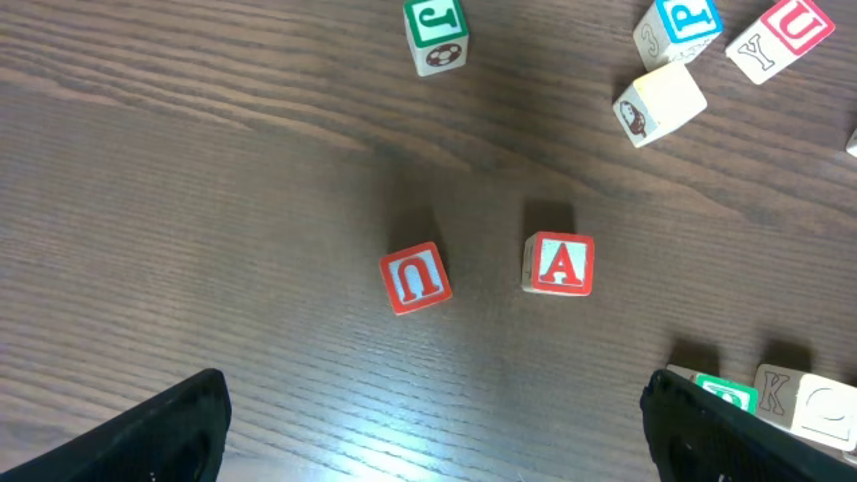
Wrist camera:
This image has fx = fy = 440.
Taken left-right from the claw, the blue-lettered cube near (679, 26) is located 0.13 m right.
The distance between the lens and the blue-lettered cube near (679, 26) is 0.23 m.
From where the picture was taken, the block near (411, 267) is about 0.22 m away.
The lateral offset of the block near (411, 267) from the gripper fingertips is 0.01 m left.
